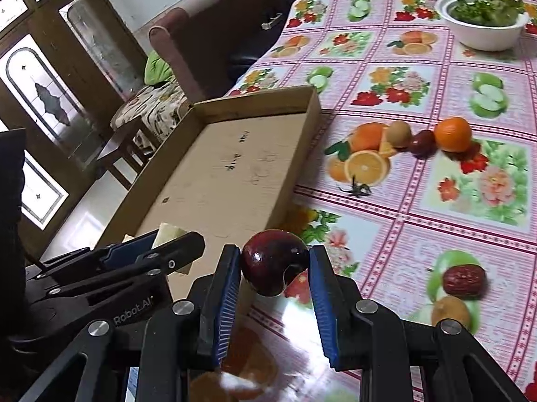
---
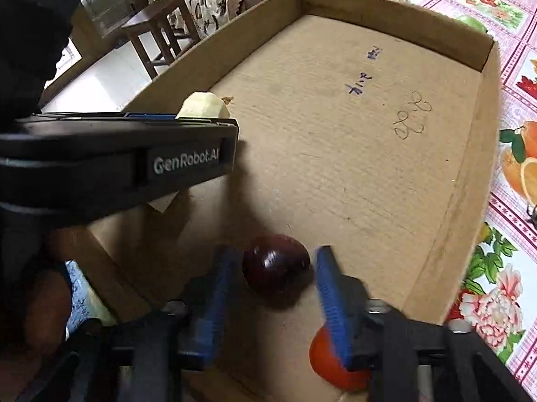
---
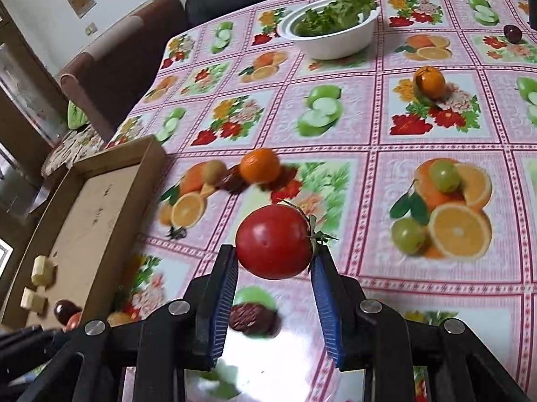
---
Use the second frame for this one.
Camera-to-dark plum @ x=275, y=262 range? Approx. 11.7 cm
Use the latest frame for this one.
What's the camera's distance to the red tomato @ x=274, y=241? Approx. 11.0 cm
